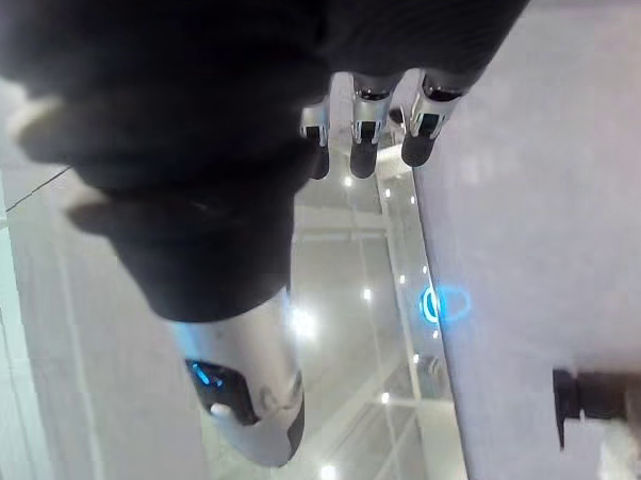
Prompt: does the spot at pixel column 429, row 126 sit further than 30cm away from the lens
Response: no

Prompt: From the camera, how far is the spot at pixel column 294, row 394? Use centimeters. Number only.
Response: 8.1

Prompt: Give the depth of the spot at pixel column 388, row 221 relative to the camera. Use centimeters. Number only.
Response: 53.0

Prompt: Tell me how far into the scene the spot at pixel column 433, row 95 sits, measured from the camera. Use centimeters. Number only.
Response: 12.0

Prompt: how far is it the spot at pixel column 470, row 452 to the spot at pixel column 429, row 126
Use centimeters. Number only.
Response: 50.5

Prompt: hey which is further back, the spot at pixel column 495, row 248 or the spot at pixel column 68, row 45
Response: spot at pixel column 495, row 248

